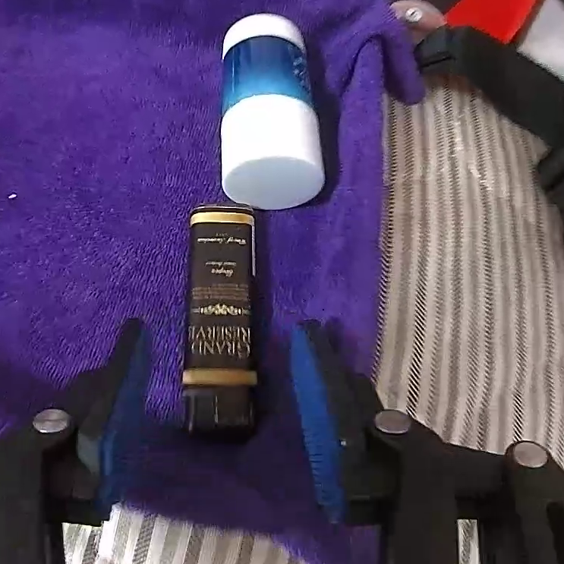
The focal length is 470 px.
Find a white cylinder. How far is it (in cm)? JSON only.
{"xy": [272, 165], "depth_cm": 15.3}
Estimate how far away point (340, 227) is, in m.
0.150
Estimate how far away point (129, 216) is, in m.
0.174
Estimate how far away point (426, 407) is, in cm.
14.4
